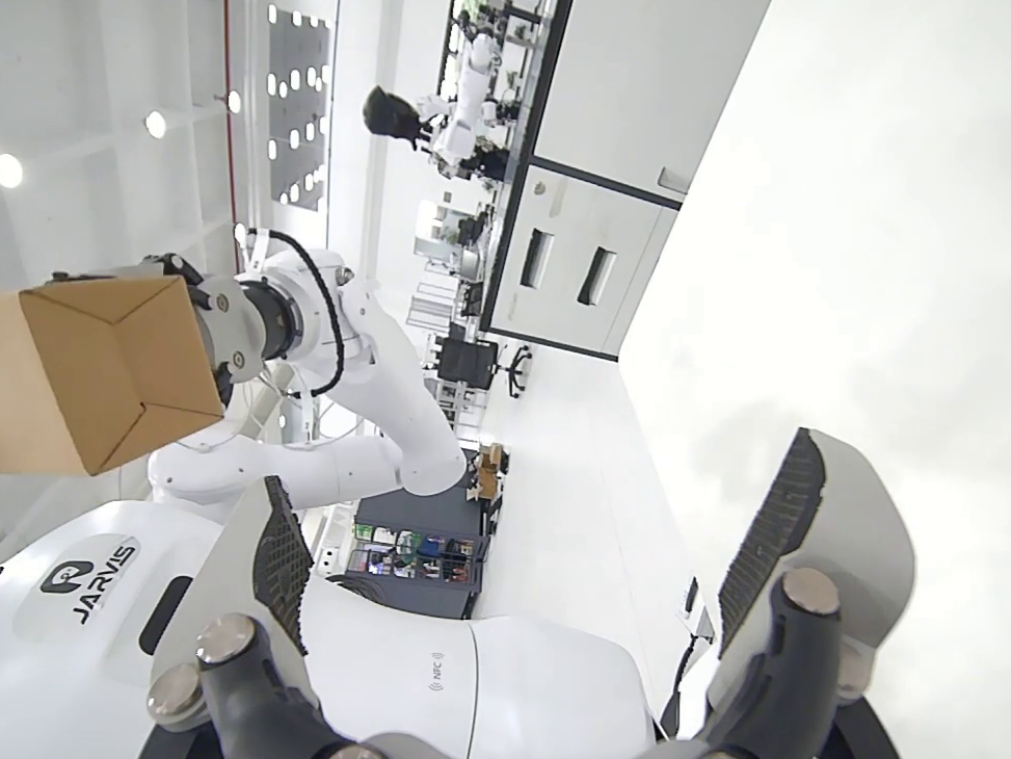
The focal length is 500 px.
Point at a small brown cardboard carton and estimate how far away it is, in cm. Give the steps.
Position in the image: (64, 377)
Endpoints: (46, 283), (103, 472)
Size in pixels = √((103 - 46)² + (472 - 283)²) = 197 px
True size ≈ 8.5 cm
Distance from the camera = focal length × true size / size in pixels = 500 × 8.5 / 197 = 21.6 cm
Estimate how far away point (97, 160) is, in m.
4.44
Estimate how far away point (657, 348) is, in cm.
68.9
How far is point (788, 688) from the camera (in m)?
0.07
